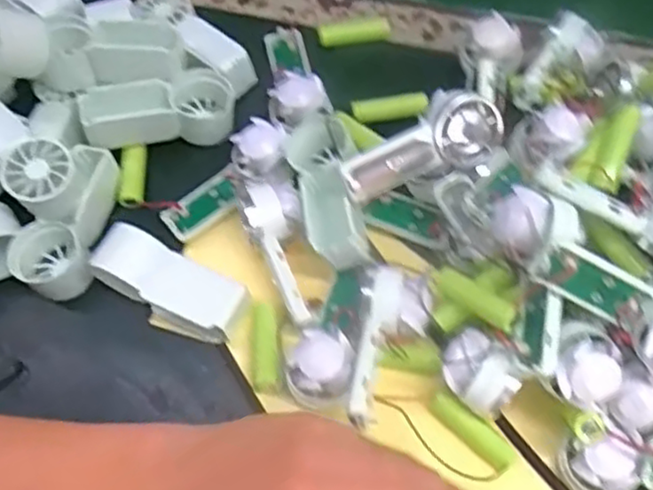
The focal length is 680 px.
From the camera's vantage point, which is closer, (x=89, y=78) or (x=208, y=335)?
(x=208, y=335)

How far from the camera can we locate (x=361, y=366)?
34.4 centimetres

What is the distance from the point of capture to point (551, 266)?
1.015 ft

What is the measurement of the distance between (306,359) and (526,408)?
0.128 metres

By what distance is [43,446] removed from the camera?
0.316m

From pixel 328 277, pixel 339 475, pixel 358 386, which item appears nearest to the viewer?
pixel 339 475

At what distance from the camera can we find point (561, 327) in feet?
1.071

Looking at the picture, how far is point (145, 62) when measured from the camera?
1.423 feet

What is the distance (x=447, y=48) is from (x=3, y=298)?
34.1cm

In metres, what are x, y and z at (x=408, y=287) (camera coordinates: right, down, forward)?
(0.045, 0.023, 0.366)

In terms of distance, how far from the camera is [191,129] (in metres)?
0.452

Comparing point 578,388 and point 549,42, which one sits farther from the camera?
point 549,42

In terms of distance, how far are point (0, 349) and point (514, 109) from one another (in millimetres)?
345

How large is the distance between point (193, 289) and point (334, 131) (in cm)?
13.1

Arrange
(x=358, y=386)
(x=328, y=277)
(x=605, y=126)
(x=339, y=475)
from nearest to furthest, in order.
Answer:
(x=339, y=475)
(x=358, y=386)
(x=605, y=126)
(x=328, y=277)

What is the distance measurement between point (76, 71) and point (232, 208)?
13.3 cm

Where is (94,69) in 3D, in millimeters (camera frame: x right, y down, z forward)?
(-146, -111, 438)

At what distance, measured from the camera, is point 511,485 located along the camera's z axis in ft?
1.067

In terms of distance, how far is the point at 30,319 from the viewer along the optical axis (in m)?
0.426

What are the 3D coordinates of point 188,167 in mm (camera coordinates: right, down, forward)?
(-91, -51, 453)

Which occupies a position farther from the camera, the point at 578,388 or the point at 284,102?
the point at 284,102

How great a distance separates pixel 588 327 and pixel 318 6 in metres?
0.322

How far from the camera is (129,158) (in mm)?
448
